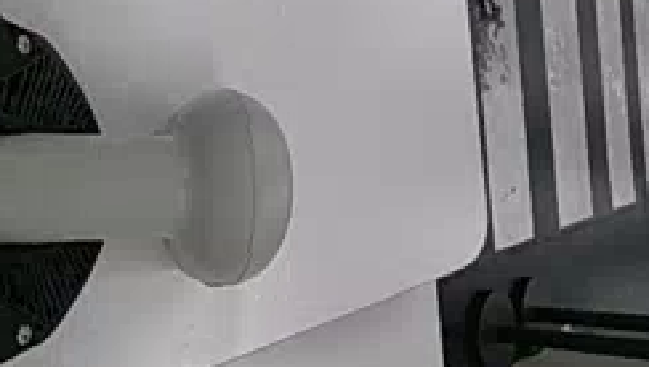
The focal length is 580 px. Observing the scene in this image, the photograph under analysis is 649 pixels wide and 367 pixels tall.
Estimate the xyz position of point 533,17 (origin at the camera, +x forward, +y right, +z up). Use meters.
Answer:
(2.744, 0.952, 0.766)

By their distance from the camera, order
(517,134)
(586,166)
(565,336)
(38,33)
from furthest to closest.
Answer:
1. (586,166)
2. (517,134)
3. (565,336)
4. (38,33)

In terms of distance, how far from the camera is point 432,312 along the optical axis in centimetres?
48.3

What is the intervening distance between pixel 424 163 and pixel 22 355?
0.917 ft

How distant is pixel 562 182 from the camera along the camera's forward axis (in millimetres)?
2918

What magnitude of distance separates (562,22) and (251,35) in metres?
3.12

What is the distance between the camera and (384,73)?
1.210ft

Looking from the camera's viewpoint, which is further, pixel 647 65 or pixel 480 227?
pixel 647 65

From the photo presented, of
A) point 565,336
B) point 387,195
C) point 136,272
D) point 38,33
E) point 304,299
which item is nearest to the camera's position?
point 38,33

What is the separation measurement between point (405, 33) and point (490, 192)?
78.33 inches

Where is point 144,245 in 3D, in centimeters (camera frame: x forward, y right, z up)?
(23.0, -7.3, -2.6)

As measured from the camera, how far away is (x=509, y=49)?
2505mm

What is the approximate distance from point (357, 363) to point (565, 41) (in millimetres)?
3037

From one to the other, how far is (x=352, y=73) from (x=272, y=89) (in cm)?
7.0

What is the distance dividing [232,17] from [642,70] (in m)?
4.79

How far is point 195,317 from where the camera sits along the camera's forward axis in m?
0.25

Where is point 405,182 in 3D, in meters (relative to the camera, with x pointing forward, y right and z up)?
(0.381, 0.052, 0.001)

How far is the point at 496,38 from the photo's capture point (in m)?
2.40

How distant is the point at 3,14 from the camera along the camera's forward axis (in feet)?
0.62

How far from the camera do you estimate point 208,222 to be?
19.4 centimetres

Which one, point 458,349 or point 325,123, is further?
point 458,349

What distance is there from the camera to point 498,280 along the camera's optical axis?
2.30 m

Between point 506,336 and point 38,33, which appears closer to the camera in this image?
point 38,33
